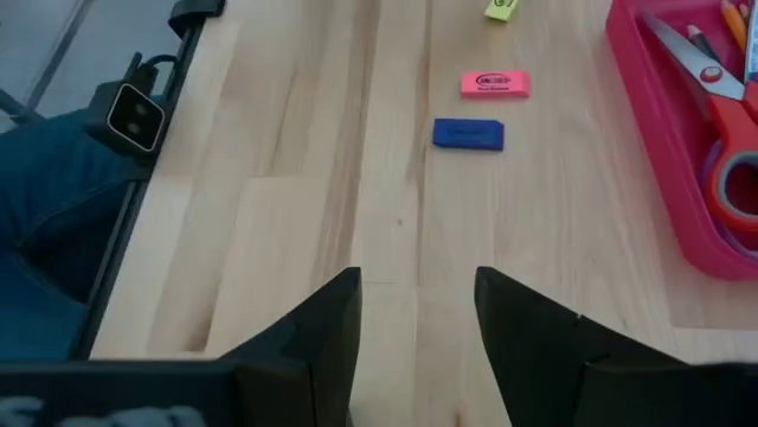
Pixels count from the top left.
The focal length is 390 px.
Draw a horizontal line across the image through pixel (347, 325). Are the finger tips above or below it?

Above

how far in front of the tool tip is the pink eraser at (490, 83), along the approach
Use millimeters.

Roughly 205 millimeters

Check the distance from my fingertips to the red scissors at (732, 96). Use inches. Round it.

Roughly 10 inches

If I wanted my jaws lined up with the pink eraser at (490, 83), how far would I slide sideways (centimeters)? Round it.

7 centimeters right

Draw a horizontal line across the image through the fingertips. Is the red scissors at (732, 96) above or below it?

Above

